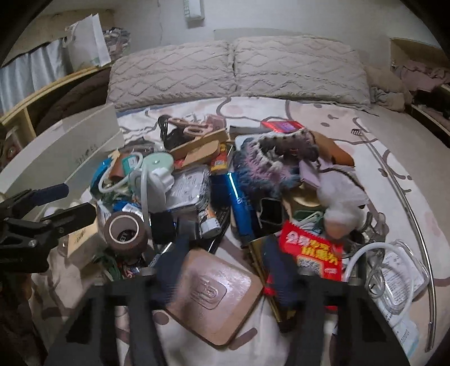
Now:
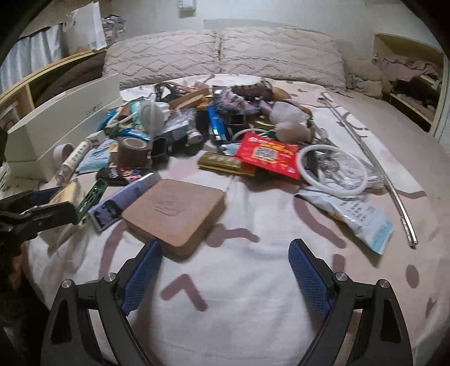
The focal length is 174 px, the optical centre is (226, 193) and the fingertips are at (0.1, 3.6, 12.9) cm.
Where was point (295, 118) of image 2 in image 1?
[351, 206]
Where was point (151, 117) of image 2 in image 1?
[143, 197]
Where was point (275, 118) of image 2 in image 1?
[323, 202]
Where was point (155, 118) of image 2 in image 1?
[148, 197]
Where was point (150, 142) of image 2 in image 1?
[148, 227]
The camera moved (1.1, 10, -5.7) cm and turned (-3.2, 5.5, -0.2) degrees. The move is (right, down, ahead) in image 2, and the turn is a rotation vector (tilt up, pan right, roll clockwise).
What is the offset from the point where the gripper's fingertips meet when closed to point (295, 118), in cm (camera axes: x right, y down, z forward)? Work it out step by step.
In image 1: (351, 206)
Lens distortion: too large to triangulate
Estimated depth ≈ 18.7 cm
Right of the camera ≈ 8.5 cm
Down from the camera ≈ -9.2 cm
From the fingertips = (right, down, depth) − fingertips = (8.5, -9.2, 18.7) − (0.1, 3.6, 12.9) = (8.4, -12.8, 5.8) cm
Between the fingers? no
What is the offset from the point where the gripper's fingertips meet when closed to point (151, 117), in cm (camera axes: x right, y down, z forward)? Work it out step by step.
In image 1: (143, 197)
Lens distortion: too large to triangulate
Estimated depth ≈ 18.8 cm
Right of the camera ≈ -9.4 cm
Down from the camera ≈ -9.5 cm
From the fingertips = (right, down, depth) − fingertips = (-9.4, -9.5, 18.8) − (0.1, 3.6, 12.9) = (-9.5, -13.1, 5.9) cm
Between the fingers? no
